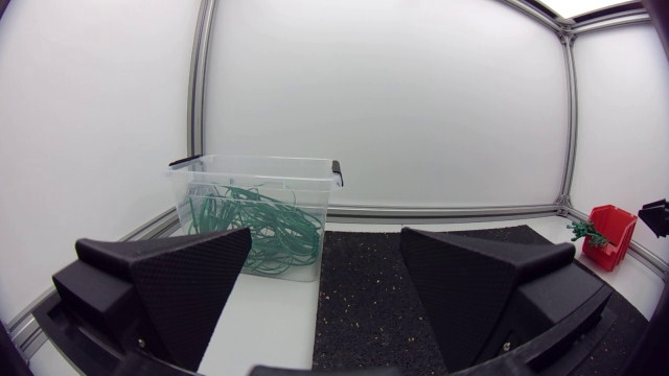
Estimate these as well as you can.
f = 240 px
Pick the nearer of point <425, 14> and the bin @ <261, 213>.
The bin @ <261, 213>
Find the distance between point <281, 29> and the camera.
About 0.559 m
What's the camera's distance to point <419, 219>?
About 0.603 m
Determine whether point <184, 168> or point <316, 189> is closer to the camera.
Point <316, 189>
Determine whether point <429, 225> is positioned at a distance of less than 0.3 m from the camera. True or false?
False
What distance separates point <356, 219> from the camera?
About 0.604 m
